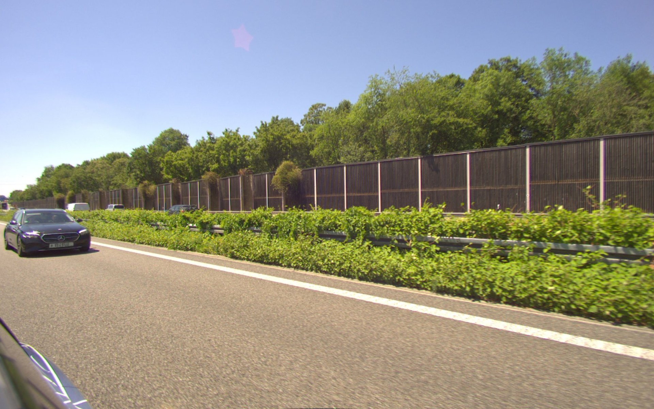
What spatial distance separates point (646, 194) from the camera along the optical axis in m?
19.8

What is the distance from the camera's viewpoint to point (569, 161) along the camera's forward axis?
22082 mm

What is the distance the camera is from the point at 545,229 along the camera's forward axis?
595cm

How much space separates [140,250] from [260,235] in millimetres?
5242

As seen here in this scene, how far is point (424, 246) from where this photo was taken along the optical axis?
7.10 m

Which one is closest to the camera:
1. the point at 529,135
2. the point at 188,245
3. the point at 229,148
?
the point at 188,245

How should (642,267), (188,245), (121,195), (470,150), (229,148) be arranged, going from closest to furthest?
(642,267) < (188,245) < (470,150) < (229,148) < (121,195)

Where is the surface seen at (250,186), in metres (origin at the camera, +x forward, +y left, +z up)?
(45.36, 9.51, 2.23)

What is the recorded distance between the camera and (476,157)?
25803 mm

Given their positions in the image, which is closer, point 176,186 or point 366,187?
point 366,187

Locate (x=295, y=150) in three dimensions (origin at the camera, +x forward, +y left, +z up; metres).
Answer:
(43.41, 3.39, 6.51)

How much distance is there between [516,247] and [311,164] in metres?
38.6

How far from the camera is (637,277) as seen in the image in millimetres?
4755

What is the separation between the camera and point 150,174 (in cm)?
6776

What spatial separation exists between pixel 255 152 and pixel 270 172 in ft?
22.9

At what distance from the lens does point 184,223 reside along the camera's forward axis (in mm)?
14127

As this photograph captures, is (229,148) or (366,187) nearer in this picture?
(366,187)

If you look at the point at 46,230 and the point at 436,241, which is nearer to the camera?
the point at 436,241

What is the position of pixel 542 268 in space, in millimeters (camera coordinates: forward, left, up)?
(5692, -3692, -1053)

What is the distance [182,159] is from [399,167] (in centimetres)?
4467

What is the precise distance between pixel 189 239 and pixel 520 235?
431 inches

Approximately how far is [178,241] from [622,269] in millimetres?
11964

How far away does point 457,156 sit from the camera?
2673cm
